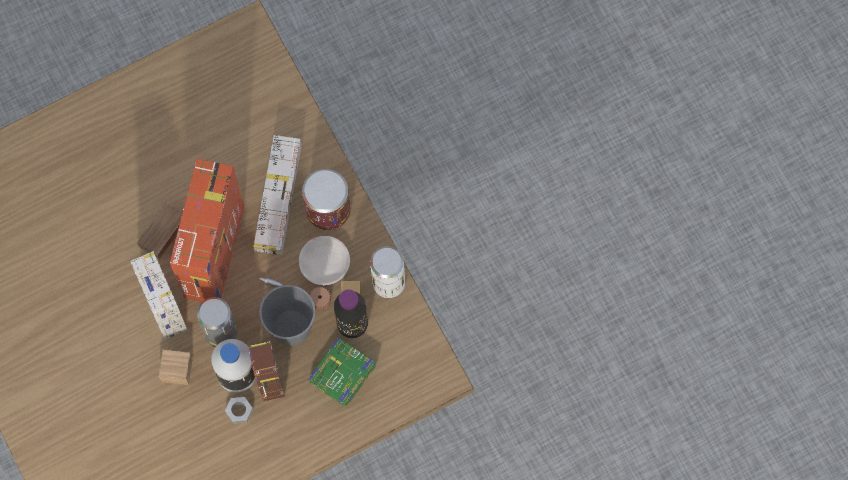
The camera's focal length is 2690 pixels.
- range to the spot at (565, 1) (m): 5.2
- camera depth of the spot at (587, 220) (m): 5.0
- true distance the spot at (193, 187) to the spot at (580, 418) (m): 1.1
